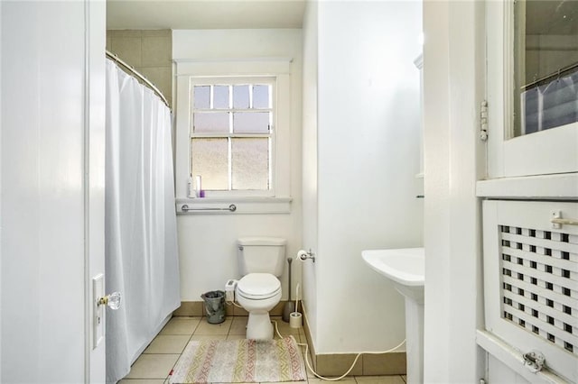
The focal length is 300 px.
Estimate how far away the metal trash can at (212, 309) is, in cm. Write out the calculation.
Endpoints: (213, 290), (213, 324)
Physical size ≈ 28.4 cm
Apparent size = 324 − 290 = 34 px
Depth = focal length × physical size / apparent size = 300 × 28.4 / 34 = 250.6 cm
